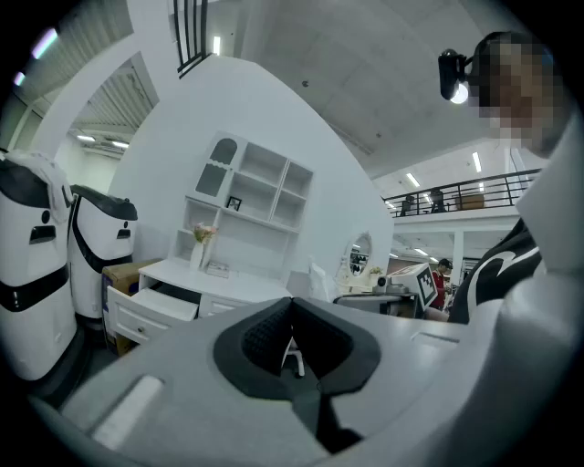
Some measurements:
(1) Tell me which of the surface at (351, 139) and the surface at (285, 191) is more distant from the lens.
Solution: As for the surface at (351, 139) and the surface at (285, 191), the farther away is the surface at (351, 139).
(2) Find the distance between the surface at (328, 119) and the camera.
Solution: In this image, the depth of the surface at (328, 119) is roughly 4.12 metres.
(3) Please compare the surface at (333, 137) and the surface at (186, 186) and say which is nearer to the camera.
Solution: The surface at (333, 137) and the surface at (186, 186) differ in depth, and the closer of them is the surface at (186, 186).
